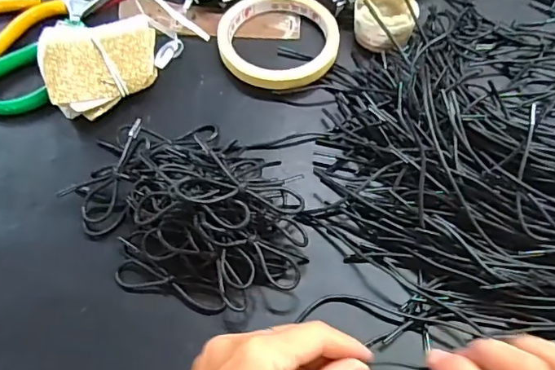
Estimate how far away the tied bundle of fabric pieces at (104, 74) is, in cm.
35.7
